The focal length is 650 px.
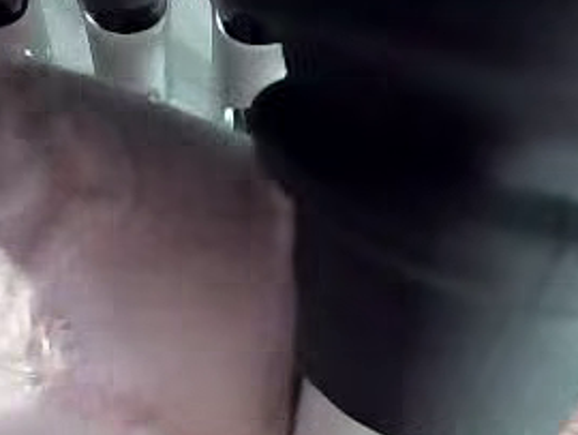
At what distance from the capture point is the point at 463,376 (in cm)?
7.1

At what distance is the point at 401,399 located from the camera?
72mm

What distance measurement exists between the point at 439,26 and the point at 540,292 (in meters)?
0.03

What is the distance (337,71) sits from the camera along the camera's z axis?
66 millimetres

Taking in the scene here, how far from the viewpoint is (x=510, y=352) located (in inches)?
2.70

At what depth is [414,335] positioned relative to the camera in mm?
70

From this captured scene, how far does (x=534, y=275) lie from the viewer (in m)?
0.06

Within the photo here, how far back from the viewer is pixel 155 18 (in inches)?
5.30

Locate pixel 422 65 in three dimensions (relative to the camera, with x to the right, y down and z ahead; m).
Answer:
(0.010, -0.011, 0.050)

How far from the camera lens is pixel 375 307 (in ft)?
0.24

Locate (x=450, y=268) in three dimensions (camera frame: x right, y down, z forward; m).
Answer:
(0.015, 0.005, 0.060)

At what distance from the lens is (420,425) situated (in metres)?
0.07

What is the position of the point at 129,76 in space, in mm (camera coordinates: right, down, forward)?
(-35, -31, 143)
